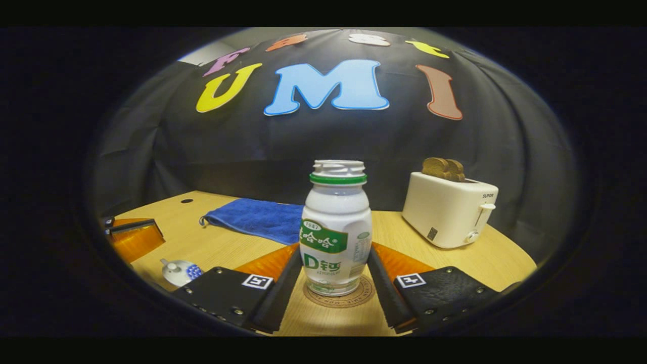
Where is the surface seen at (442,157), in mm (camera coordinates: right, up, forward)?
(345, 122, 325)

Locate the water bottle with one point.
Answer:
(335, 230)

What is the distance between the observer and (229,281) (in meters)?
0.06

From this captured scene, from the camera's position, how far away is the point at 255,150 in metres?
0.43

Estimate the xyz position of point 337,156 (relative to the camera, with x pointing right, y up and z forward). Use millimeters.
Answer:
(37, 112, 390)

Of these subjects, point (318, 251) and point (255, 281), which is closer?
point (255, 281)

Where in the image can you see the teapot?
(178, 272)

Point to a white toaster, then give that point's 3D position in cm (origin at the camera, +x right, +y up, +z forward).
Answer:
(449, 208), at (21.1, -2.7, 18.6)

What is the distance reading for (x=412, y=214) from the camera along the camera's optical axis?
314 millimetres

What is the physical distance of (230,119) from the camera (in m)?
0.39

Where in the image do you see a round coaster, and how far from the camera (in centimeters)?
(337, 300), 13.0 centimeters

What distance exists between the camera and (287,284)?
8.7cm

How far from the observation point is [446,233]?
7.61 inches

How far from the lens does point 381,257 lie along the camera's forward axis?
0.11m

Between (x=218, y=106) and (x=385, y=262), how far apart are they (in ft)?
2.34

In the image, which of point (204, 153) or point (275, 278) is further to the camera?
point (204, 153)

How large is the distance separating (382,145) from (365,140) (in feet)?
0.16

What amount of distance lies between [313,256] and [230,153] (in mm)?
517

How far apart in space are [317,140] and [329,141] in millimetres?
33

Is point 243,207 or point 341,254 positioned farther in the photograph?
point 243,207

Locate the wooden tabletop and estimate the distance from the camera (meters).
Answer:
(227,247), 0.226 meters

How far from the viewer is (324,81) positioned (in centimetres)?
30.4
